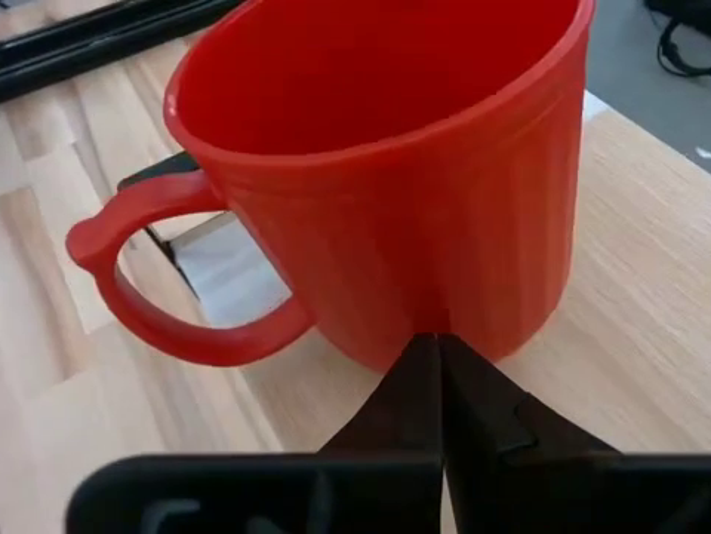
<question>From this vantage point, how far off is pixel [683, 45]? Answer in m. No need to be exact.</question>
<answer>1.66</answer>
<question>Where along the depth axis is pixel [596, 401], counting from the camera? Answer in m. No need to be exact.</question>
<answer>0.14</answer>
<question>Checking: how far is pixel [379, 310] from my camera right now? Answer in m. No need to be exact.</question>
<answer>0.11</answer>
